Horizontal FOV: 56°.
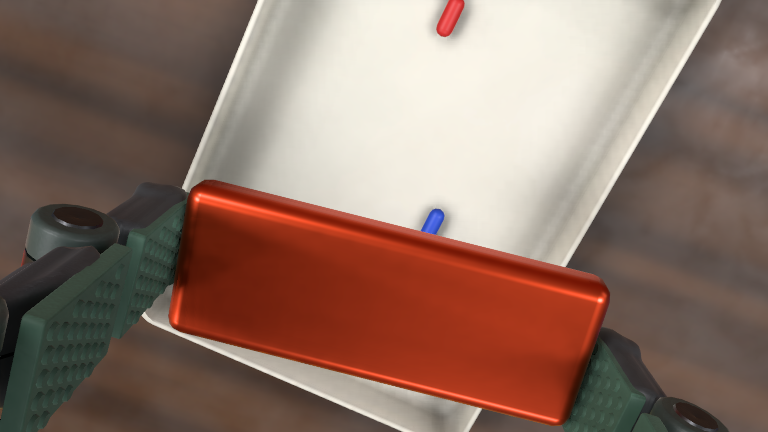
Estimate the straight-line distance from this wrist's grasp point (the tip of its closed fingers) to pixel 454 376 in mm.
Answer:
21

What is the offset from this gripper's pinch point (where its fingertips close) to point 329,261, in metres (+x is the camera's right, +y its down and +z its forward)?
(-0.011, -0.015, -0.005)

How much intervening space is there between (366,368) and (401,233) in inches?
1.32

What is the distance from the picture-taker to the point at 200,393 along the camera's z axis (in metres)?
0.406

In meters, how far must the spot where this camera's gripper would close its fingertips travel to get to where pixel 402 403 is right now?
0.235

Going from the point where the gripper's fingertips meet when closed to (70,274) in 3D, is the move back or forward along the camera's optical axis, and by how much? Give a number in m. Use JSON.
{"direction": "back", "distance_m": 0.050}

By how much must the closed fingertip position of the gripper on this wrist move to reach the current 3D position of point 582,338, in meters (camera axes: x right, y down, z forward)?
(0.046, 0.002, -0.005)

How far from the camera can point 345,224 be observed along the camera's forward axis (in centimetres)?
16.3

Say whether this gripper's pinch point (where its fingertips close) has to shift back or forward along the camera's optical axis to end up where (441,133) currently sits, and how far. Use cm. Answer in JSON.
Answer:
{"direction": "forward", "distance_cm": 18.8}

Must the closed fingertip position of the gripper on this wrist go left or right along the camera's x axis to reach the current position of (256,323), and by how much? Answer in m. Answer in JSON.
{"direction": "left", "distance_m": 0.029}

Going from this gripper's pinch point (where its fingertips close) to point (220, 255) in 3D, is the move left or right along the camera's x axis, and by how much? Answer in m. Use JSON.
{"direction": "left", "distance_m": 0.036}

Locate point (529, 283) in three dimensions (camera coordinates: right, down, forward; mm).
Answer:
(33, 15, 161)

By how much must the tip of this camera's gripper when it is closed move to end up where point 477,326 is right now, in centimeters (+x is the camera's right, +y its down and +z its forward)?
(2.3, -0.1, -0.4)

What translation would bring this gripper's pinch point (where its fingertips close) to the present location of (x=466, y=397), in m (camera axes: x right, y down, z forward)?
(0.021, 0.017, 0.002)

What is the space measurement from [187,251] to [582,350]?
0.094 metres

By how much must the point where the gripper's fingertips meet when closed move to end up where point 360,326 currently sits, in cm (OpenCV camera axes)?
(-0.4, 0.0, -0.1)

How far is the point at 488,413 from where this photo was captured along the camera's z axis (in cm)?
40.5

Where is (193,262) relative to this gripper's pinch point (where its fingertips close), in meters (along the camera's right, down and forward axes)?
(-0.043, -0.015, -0.002)

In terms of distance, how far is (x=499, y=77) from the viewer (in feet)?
1.142
